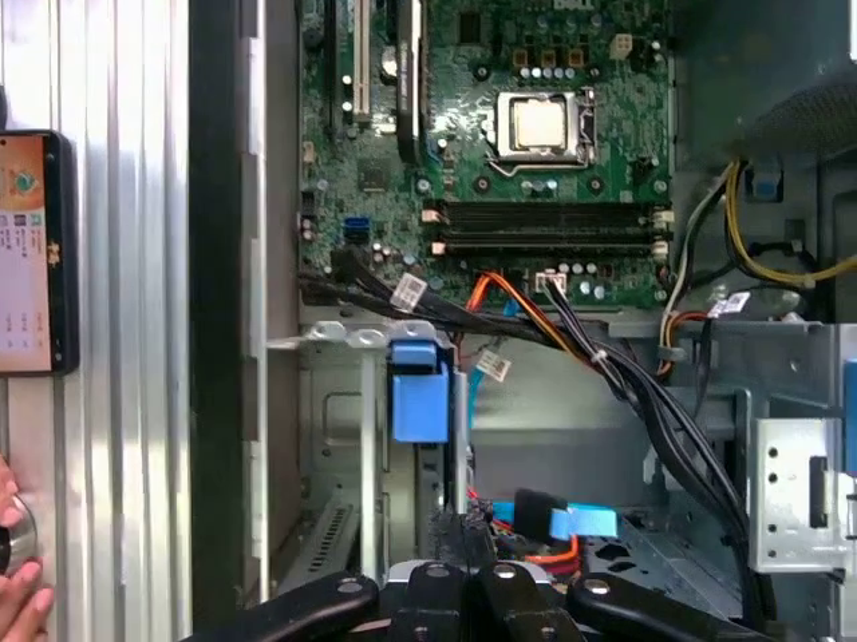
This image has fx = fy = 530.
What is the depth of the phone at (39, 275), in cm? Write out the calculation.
Physical span ~ 16.5 cm
Endpoints: (39, 130), (39, 373)
Span in pixels = 373 - 130 = 243 px
Depth = focal length * physical span / span in pixels = 530 * 16.5 / 243 = 36.0 cm
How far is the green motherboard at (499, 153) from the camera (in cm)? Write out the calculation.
Physical span ~ 24.3 cm
Endpoints: (303, 153), (670, 153)
Span in pixels = 670 - 303 = 367 px
Depth = focal length * physical span / span in pixels = 530 * 24.3 / 367 = 35.1 cm
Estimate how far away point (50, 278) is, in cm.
35.5
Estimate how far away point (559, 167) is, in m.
0.346
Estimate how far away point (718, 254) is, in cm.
36.0
